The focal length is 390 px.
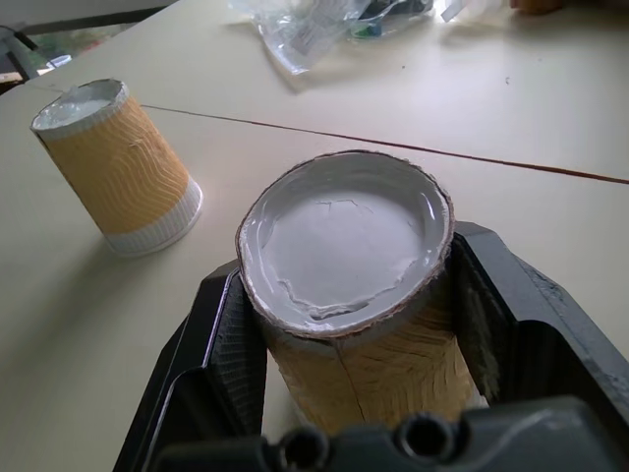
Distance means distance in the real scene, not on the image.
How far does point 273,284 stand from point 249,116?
27.1cm

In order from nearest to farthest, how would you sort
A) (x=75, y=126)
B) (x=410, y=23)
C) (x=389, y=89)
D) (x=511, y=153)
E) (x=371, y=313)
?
(x=371, y=313) < (x=75, y=126) < (x=511, y=153) < (x=389, y=89) < (x=410, y=23)

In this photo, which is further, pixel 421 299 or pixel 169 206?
pixel 169 206

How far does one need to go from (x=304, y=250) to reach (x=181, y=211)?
172mm

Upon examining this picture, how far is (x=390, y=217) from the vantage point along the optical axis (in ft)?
0.285

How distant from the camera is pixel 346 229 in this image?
88 millimetres

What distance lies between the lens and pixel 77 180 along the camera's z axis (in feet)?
0.697

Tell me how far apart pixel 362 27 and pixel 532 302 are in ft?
1.245

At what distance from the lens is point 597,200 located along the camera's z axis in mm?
192

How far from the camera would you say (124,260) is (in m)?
0.226

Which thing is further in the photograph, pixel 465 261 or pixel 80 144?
pixel 80 144

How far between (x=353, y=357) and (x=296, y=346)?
0.011 metres

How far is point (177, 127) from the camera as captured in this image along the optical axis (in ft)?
1.105

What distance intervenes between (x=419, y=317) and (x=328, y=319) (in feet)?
0.057

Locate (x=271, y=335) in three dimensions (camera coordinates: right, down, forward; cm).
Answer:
(-0.8, 2.1, 7.9)

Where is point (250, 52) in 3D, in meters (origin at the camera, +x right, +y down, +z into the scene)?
(-0.066, -0.203, 0.430)

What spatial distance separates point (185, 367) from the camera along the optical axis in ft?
0.203

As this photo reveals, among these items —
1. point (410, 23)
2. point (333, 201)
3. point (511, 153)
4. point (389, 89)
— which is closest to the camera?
point (333, 201)

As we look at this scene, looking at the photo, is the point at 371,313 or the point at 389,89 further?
the point at 389,89

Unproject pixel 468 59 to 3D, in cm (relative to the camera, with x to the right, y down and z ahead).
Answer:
(13.2, -14.6, 32.0)

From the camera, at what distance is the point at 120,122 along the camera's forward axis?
0.657 feet

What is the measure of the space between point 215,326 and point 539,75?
0.313 meters

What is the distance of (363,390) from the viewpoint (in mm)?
81
